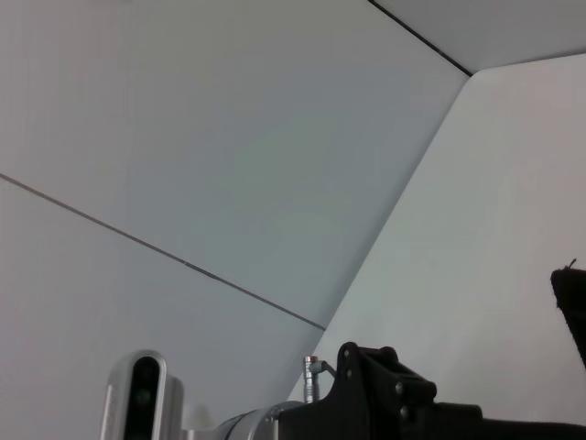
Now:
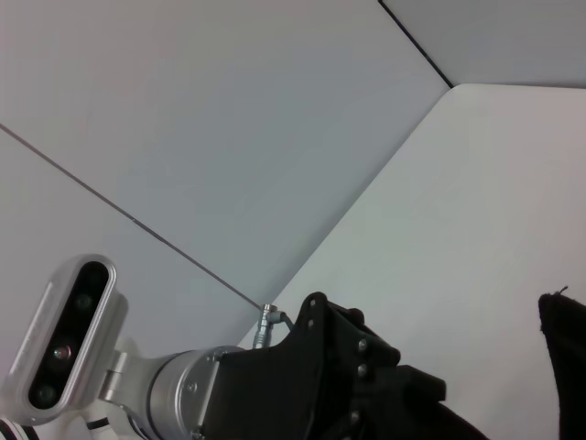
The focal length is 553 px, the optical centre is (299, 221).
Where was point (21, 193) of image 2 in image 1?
[79, 259]
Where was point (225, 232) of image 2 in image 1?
[273, 260]
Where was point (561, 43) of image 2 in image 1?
[566, 12]
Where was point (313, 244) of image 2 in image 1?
[361, 256]
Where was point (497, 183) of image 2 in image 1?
[530, 164]
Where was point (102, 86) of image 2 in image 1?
[134, 146]
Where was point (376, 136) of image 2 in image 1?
[403, 139]
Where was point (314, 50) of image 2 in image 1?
[326, 70]
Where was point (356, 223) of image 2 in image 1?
[399, 228]
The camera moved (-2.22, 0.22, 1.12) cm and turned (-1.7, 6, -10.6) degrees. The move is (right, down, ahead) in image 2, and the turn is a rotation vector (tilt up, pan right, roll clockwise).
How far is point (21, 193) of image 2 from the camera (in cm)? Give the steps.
Same point in image 1: (79, 259)
Lens distortion: small
With the camera's turn undone = (79, 259) rotated by (1.7, -6, 10.6) degrees = (7, 195)
Parallax in x = 7 - 21 = -14 px
Pixels from centre = 7 - 299 = -292 px
Depth = (focal length * move right - pixels from centre * move ahead) / parallax = (553 * (-2.22) - (-292) * 1.12) / (-14) = (-1227.66 - (-327.04)) / (-14) = -900.62 / (-14) = 64.3 cm
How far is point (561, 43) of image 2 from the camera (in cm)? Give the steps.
Same point in image 1: (566, 12)
Lens distortion: small
With the camera's turn undone = (566, 12) rotated by (1.7, -6, 10.6) degrees = (534, 49)
Parallax in x = 534 - 561 = -27 px
Pixels from centre = 534 - 299 = 235 px
Depth = (focal length * move right - pixels from centre * move ahead) / parallax = (553 * (-2.22) - 235 * 1.12) / (-27) = (-1227.66 - 263.2) / (-27) = -1490.86 / (-27) = 55.2 cm
